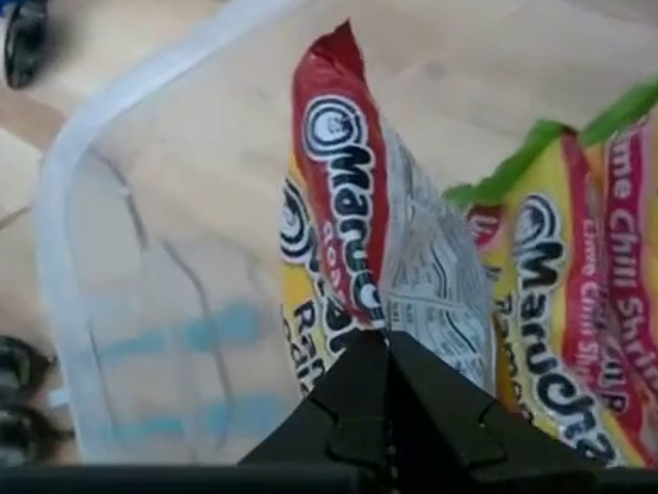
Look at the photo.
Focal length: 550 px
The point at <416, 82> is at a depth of 277 mm.
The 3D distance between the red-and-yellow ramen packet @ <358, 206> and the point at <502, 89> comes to 182 mm.
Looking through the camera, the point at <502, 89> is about 262 mm away.
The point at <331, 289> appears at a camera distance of 110 mm.
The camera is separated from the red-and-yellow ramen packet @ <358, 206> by 111 mm.
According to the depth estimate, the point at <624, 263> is 169 mm from the camera.
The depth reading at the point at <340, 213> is 111 mm.
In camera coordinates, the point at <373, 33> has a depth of 291 mm.
